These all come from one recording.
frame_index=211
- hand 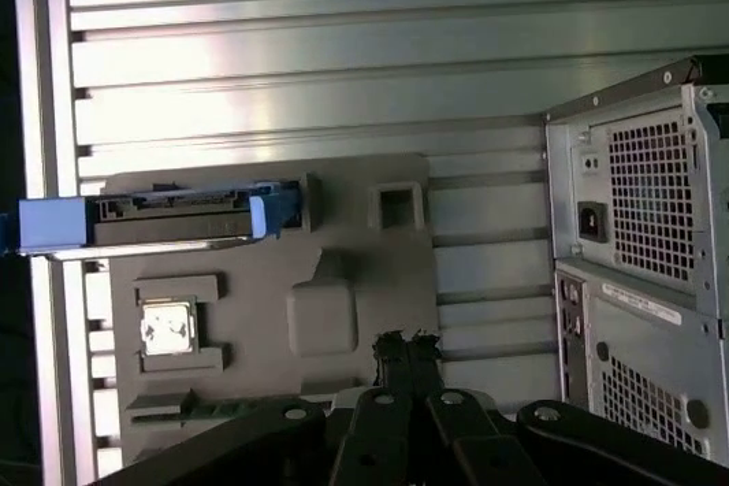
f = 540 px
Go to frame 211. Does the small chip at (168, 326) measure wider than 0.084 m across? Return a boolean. false
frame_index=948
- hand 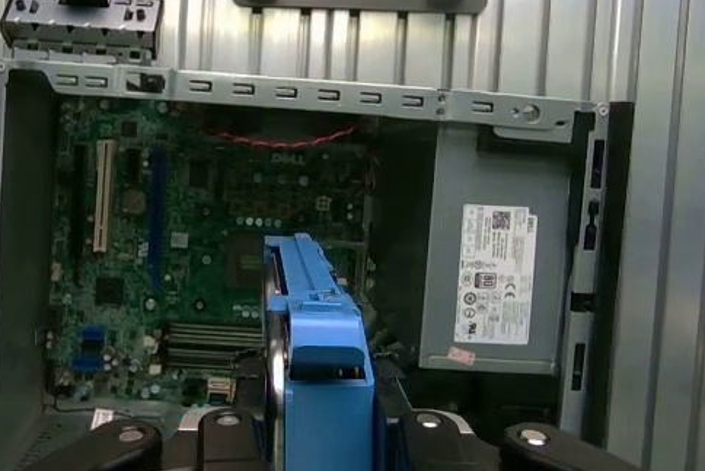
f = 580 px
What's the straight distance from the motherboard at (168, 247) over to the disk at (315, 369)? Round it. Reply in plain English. About 0.33 m, straight-line.
